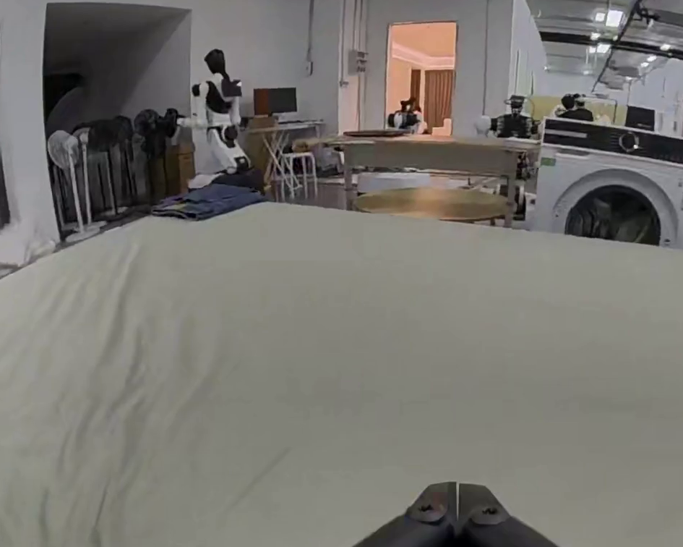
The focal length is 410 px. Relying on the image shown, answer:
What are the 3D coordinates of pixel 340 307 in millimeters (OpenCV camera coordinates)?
(-2, 45, 542)

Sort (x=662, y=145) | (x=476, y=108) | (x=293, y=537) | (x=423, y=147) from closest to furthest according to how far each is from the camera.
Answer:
(x=293, y=537) < (x=662, y=145) < (x=423, y=147) < (x=476, y=108)

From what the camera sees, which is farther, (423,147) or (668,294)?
(423,147)

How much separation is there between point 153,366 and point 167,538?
231 millimetres

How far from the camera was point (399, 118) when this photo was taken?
11.401 ft

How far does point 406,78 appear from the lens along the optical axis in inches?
258.65

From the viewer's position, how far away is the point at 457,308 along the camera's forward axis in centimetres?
52.0

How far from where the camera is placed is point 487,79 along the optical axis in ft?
17.999

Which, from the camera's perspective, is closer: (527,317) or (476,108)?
(527,317)

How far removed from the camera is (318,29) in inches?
224.55

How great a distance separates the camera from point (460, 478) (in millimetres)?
261

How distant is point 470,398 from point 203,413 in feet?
0.808

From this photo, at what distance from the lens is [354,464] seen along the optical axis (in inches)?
11.34

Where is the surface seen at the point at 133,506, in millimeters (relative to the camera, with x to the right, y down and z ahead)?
(-169, 165, 260)

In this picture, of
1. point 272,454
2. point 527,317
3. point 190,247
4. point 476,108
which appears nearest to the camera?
point 272,454

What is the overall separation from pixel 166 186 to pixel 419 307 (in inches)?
189.23

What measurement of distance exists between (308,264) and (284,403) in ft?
1.215

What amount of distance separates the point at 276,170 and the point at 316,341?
14.938 ft

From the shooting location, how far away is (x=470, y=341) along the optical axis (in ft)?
1.427

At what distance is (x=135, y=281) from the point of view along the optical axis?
2.237ft

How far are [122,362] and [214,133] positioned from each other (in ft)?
12.248

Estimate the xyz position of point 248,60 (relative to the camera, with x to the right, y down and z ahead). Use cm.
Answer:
(-143.0, -290.2, 525.2)
